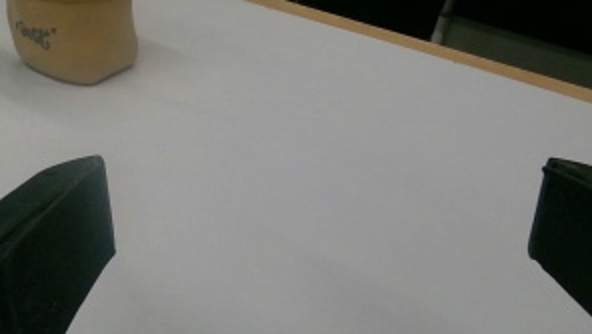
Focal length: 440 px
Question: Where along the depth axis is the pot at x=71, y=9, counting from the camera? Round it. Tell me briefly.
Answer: Roughly 0.26m.

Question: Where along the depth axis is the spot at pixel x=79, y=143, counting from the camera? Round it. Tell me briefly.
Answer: Roughly 0.24m.

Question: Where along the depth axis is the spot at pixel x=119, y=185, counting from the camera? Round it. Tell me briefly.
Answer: Roughly 0.22m.

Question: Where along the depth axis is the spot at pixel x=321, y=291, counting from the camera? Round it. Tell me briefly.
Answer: Roughly 0.19m.

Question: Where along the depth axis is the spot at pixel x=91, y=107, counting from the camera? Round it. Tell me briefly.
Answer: Roughly 0.27m.

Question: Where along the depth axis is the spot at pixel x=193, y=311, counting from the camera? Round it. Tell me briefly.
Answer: Roughly 0.17m.

